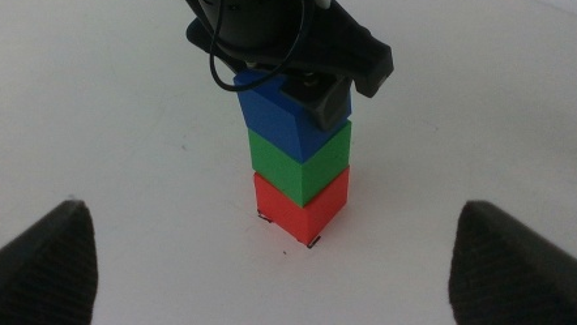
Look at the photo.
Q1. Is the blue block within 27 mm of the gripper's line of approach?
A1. no

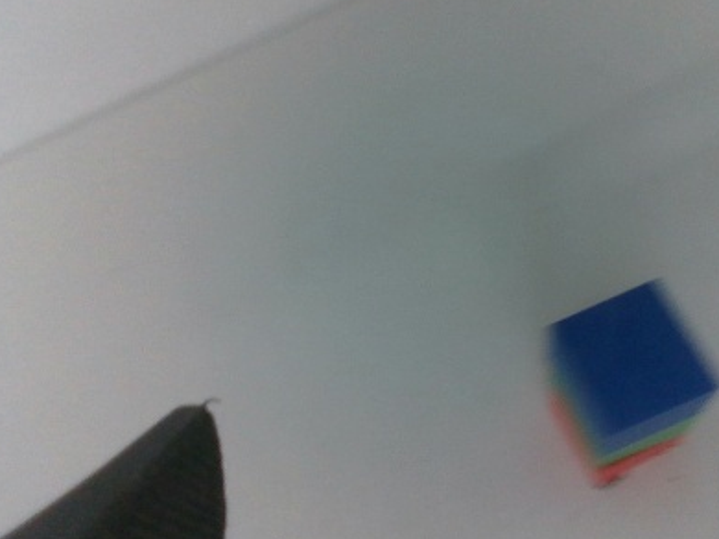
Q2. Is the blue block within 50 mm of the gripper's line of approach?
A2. no

